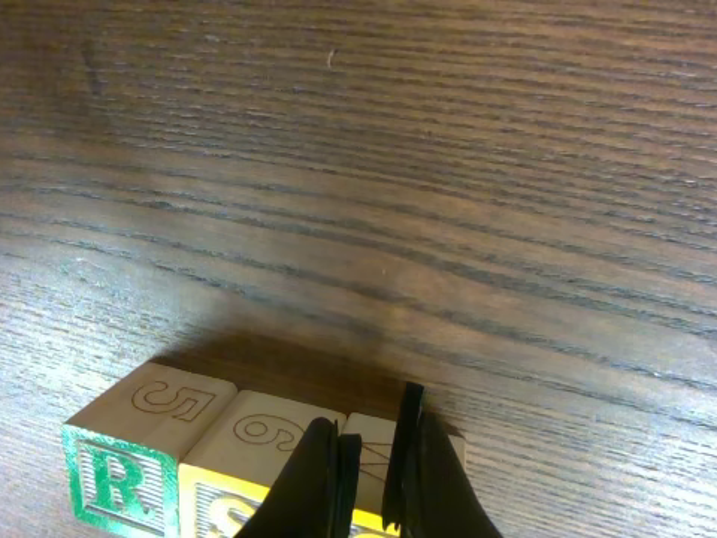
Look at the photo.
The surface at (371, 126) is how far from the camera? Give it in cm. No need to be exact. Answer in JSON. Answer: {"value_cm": 10}
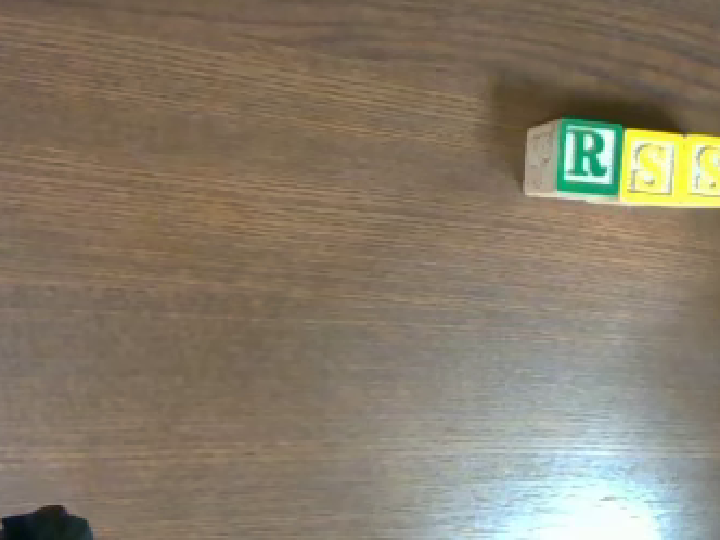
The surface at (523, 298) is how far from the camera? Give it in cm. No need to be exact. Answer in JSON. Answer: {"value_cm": 31}
